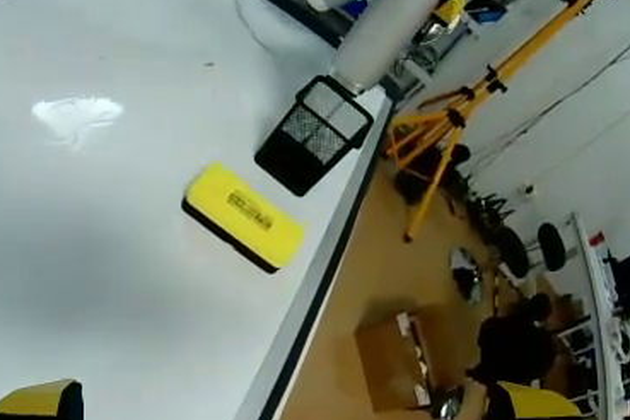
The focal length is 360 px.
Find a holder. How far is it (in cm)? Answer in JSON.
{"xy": [315, 135], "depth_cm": 34.2}
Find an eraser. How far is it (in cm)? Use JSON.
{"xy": [245, 215], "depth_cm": 31.5}
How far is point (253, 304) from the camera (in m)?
0.306
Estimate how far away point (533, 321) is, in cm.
109.2
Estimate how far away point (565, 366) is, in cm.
242.1
